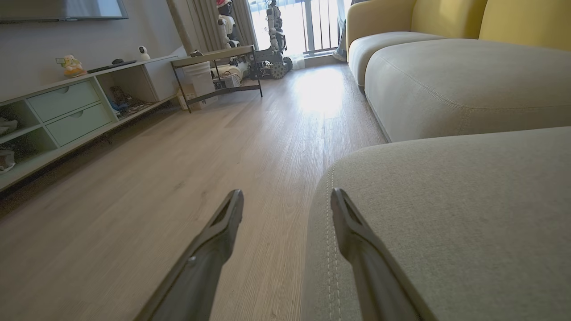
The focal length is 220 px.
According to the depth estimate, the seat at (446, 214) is 0.19 meters from the camera.
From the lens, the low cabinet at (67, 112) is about 1.25 meters away.
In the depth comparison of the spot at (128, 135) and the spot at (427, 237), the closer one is the spot at (427, 237).
